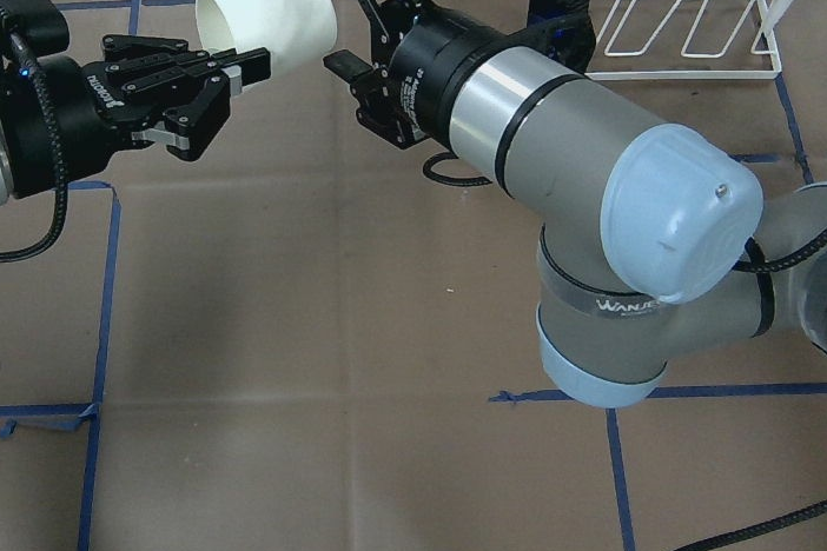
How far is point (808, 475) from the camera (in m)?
0.74
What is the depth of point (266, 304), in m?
0.83
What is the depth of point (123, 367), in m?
0.81
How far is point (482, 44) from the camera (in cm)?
46.8
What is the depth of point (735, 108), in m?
0.89
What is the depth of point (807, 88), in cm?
90.1
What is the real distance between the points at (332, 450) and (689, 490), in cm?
32.1
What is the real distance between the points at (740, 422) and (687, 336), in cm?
38.1
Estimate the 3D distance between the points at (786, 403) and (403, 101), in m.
0.53
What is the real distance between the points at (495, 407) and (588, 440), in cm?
8.8
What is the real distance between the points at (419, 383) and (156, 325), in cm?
26.8
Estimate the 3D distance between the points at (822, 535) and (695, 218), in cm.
53.6
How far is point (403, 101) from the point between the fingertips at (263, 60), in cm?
11.6
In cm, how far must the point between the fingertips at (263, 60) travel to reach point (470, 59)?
15.6
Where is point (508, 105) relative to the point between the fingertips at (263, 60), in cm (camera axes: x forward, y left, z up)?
-13.0, -13.8, -4.4
